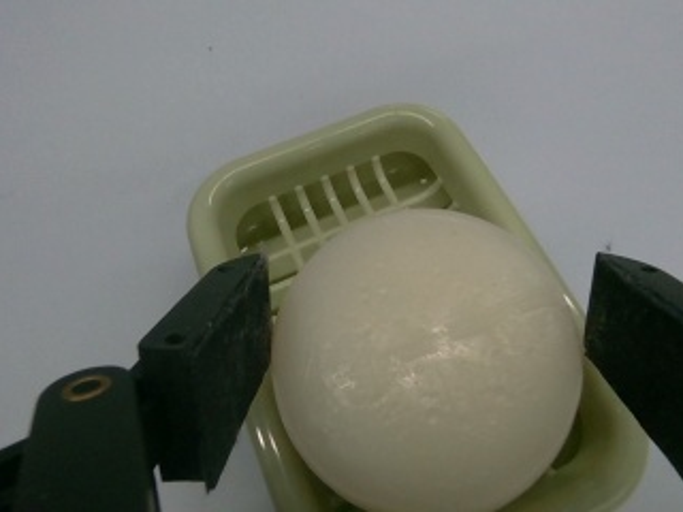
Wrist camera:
The soap dish near [398, 193] and point [284, 43]: which one is nearer to the camera?
the soap dish near [398, 193]
Which lies at the greater depth: point [133, 391] or point [654, 148]?
point [654, 148]
Using depth, how far is point [133, 391] from the soap dish near [398, 193]? In millimetres, please.
~102 millimeters
